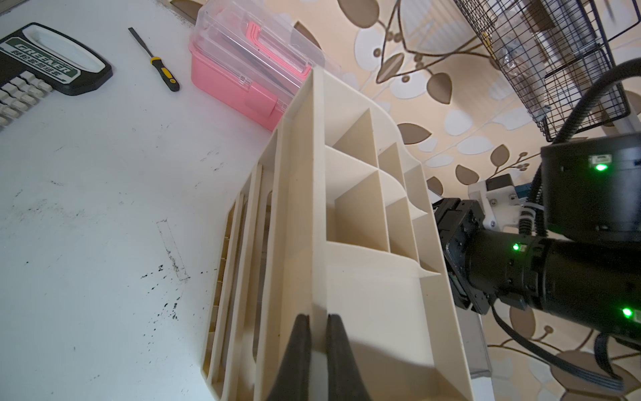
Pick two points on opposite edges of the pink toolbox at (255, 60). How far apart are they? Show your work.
Physical span ≈ 18.4 cm
Edges: (225, 102), (284, 21)
Apparent span = √((284 − 225)² + (102 − 21)²) = 100 px
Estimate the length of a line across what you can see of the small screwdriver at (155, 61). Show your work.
Physical span ≈ 13.5 cm
Edges: (131, 27), (177, 91)
Apparent span = √((177 − 131)² + (91 − 27)²) = 79 px
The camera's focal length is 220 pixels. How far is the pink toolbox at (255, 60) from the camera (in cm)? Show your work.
Depth = focal length × physical span ÷ apparent span = 220 × 18.4 ÷ 100 = 40.5 cm
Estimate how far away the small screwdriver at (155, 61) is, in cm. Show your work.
Depth = focal length × physical span ÷ apparent span = 220 × 13.5 ÷ 79 = 37.6 cm
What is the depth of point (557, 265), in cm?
17.6
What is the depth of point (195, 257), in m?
0.323
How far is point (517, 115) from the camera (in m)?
0.538
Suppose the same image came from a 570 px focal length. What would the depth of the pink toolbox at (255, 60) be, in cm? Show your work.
Depth = focal length × physical span ÷ apparent span = 570 × 18.4 ÷ 100 = 104.9 cm
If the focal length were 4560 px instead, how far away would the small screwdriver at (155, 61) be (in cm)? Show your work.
Depth = focal length × physical span ÷ apparent span = 4560 × 13.5 ÷ 79 = 779.2 cm
